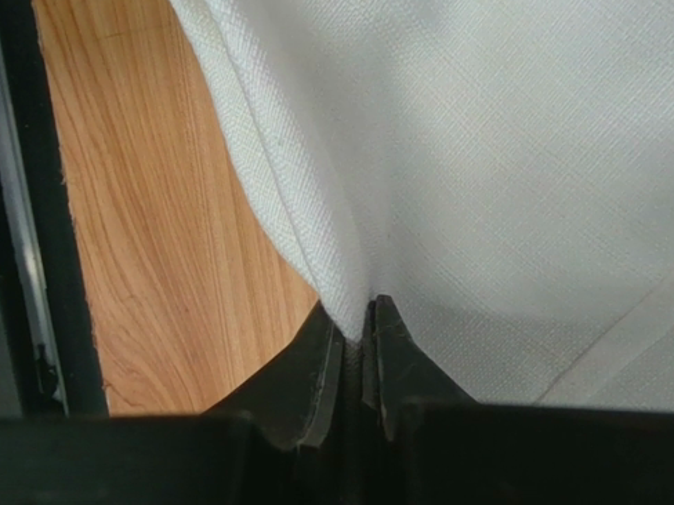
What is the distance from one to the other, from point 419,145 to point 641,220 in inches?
2.09

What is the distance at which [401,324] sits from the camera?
4.61 inches

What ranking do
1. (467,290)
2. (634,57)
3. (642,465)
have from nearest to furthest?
1. (642,465)
2. (634,57)
3. (467,290)

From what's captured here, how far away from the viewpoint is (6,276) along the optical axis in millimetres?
219

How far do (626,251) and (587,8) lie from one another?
0.054 m

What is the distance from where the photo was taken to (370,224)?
147mm

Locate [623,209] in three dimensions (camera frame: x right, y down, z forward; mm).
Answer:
(64, -10, 130)

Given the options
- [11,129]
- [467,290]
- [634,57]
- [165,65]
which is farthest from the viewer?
[11,129]

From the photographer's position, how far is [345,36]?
141 millimetres

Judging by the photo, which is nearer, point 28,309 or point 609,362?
point 609,362

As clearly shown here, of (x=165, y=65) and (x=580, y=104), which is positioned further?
(x=165, y=65)

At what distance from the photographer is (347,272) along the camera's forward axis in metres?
0.126

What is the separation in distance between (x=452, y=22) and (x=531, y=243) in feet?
0.180

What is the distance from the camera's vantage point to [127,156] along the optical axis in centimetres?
18.7

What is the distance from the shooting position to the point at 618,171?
128mm

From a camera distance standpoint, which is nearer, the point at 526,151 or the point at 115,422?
the point at 115,422

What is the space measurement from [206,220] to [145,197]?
23mm

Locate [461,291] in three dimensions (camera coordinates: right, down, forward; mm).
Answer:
(31, 10, 147)

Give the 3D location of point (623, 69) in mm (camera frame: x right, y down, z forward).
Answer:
(62, -39, 125)

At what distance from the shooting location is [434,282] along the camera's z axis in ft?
0.488

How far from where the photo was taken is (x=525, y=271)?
14.0 cm

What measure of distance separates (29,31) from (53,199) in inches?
2.22

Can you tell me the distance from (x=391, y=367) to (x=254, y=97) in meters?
0.071
